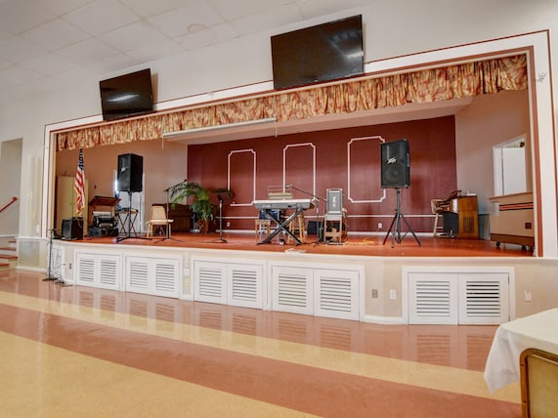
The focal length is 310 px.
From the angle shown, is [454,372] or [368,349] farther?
[368,349]

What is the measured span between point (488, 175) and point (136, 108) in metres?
6.60

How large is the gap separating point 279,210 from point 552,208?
3680mm

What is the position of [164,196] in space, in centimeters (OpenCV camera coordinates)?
(-378, -40, 1018)

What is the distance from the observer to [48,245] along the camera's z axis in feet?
19.9

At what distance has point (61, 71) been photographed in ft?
18.2

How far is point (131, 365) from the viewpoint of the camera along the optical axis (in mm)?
2314

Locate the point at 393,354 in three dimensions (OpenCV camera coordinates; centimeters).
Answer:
(95, 121, 255)

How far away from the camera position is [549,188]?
3061mm

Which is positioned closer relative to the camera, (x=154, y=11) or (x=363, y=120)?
(x=154, y=11)

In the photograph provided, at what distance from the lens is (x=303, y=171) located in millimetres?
8895

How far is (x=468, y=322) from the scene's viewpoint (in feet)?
10.5

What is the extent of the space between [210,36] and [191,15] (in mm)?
482

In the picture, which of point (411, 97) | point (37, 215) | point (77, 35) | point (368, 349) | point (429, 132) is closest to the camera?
point (368, 349)

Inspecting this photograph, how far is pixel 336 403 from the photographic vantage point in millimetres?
1830

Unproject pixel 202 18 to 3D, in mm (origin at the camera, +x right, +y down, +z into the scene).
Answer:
(-1003, -2516, 4052)

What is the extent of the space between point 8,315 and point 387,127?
8.21 meters

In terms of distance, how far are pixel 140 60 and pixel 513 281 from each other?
6.07 m

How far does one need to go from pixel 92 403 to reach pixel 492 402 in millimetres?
2375

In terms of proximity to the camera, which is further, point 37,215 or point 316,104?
point 37,215

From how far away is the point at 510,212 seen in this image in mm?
3715

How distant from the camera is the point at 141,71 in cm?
508

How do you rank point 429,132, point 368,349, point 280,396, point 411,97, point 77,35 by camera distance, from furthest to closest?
point 429,132 → point 77,35 → point 411,97 → point 368,349 → point 280,396
